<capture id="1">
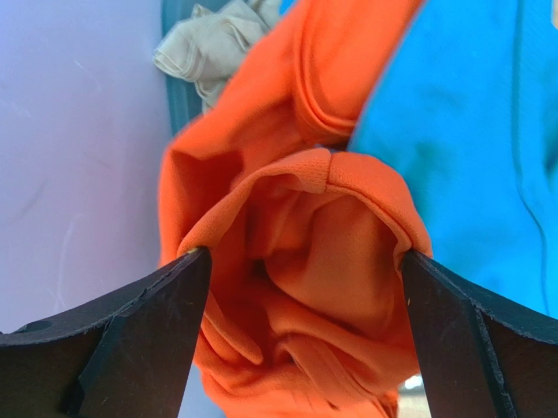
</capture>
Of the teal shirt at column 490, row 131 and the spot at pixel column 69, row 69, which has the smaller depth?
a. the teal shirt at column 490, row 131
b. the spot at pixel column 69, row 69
a
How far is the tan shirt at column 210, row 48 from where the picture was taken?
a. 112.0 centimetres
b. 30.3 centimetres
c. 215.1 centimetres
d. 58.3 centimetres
b
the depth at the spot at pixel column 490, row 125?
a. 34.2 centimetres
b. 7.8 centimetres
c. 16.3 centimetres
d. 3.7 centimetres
c
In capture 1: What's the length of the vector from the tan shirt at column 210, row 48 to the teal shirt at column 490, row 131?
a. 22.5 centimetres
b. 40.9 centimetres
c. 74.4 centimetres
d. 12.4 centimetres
a
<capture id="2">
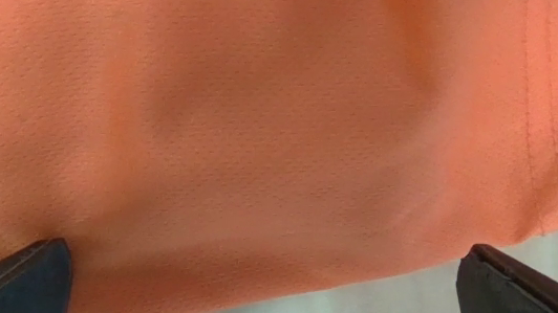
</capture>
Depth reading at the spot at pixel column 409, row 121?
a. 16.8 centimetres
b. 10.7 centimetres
a
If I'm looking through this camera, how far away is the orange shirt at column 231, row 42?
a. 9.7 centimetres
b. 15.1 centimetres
b
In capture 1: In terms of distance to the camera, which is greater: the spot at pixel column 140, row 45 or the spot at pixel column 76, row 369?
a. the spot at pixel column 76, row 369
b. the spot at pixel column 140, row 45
b
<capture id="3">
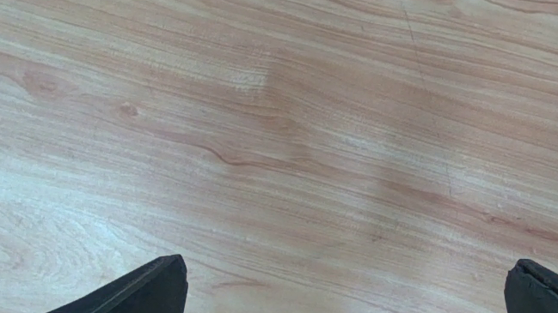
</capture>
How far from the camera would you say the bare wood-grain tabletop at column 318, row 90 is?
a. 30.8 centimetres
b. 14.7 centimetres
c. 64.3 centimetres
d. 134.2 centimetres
a
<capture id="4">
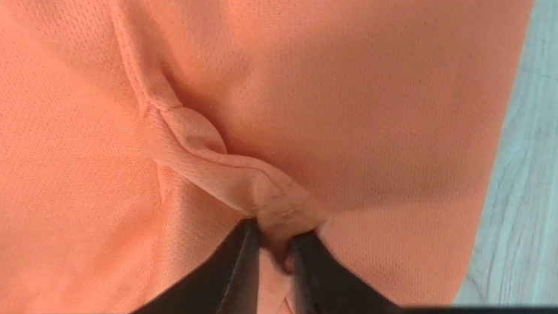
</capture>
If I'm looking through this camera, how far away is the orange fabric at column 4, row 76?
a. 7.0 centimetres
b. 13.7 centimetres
b
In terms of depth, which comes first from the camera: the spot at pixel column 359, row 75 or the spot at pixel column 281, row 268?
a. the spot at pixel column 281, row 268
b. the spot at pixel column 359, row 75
b
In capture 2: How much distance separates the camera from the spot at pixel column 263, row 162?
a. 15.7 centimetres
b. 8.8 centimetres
a
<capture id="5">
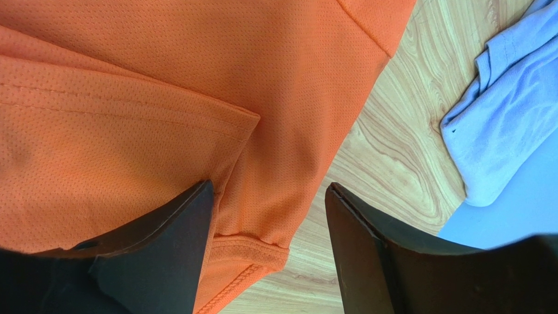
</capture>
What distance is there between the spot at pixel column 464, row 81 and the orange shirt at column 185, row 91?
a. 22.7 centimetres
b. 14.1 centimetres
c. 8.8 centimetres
a
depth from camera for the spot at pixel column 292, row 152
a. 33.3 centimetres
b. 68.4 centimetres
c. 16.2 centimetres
c
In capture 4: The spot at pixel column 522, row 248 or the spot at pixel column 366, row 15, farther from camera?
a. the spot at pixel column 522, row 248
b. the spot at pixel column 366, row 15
a
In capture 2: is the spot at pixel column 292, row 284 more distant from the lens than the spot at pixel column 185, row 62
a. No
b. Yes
b
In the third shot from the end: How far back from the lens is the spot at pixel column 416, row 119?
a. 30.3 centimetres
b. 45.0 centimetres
a
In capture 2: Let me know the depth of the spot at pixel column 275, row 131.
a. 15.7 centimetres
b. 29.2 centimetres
a
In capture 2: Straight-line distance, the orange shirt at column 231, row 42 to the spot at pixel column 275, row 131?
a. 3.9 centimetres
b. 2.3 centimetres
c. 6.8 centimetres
b
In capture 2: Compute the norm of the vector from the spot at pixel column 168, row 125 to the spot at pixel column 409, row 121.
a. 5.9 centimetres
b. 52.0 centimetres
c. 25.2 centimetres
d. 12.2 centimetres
a
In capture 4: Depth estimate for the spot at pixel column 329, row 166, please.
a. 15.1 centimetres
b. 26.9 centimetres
a
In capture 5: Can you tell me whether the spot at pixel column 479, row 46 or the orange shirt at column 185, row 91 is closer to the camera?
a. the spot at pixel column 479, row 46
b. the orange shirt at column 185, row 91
b
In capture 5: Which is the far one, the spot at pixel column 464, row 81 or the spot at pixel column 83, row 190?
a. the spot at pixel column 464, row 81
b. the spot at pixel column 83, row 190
a
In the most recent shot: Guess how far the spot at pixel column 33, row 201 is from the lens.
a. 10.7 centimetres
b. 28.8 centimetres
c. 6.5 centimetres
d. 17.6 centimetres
a
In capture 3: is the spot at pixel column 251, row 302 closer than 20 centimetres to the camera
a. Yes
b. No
b
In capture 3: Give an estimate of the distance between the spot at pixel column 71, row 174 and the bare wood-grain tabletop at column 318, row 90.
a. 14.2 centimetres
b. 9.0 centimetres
a
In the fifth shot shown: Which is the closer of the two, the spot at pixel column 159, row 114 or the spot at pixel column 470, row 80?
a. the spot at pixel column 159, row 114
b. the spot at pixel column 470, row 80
a
